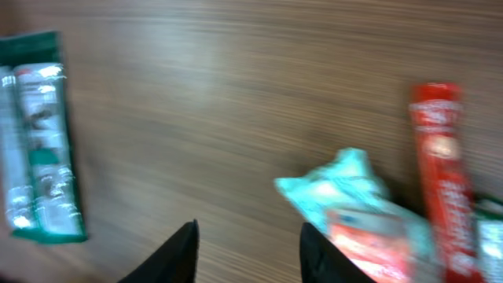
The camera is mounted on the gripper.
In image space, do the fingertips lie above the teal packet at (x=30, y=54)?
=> no
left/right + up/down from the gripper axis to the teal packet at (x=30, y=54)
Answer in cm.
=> 28.7 cm to the left, 3.7 cm up
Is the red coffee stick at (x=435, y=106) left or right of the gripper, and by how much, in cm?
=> 14.1 cm to the right
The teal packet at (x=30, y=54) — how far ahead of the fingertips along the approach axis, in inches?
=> 10.7 in
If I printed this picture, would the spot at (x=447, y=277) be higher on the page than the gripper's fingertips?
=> no
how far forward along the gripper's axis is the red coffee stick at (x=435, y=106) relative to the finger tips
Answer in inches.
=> 4.5 in
